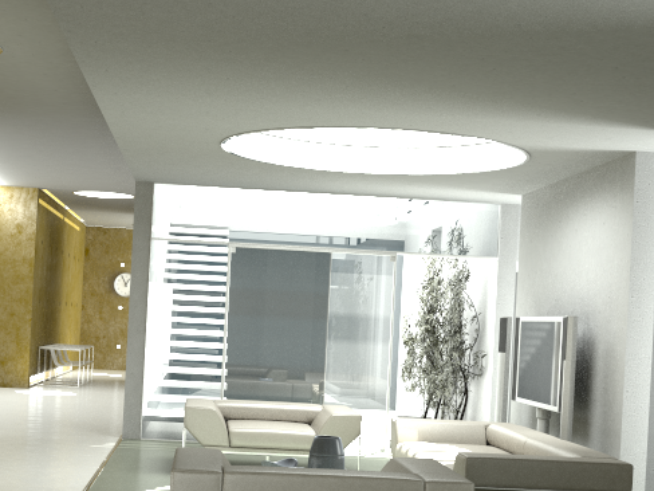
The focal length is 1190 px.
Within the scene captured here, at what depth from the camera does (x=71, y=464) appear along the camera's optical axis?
9917 mm

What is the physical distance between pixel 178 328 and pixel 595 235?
471 cm

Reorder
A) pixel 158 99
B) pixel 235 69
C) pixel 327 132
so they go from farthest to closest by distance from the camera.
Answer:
pixel 327 132, pixel 158 99, pixel 235 69

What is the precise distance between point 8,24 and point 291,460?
12.1 ft

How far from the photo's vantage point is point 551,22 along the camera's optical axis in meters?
5.43

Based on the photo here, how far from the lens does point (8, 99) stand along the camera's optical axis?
11436 millimetres

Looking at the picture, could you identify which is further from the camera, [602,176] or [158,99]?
[602,176]

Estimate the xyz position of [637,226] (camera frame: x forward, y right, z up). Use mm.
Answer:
(8898, 2284, 137)

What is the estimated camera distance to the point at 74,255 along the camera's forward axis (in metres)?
25.2

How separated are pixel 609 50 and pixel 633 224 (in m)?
3.22

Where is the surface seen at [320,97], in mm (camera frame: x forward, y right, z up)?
(7417, -40, 910)

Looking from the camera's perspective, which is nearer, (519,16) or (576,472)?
(519,16)

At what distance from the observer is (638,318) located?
886 centimetres

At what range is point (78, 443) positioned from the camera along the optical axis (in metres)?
11.6

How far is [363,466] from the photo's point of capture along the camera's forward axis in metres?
11.0

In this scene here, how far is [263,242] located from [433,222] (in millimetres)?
1833

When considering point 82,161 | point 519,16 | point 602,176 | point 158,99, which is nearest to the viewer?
point 519,16

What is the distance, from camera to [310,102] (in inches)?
300

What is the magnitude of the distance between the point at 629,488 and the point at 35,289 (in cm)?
1424

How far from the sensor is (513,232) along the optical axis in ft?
42.2

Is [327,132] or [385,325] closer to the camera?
[327,132]

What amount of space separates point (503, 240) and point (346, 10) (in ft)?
25.5

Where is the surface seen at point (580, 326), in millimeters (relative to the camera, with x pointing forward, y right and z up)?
(9899, 2096, -675)
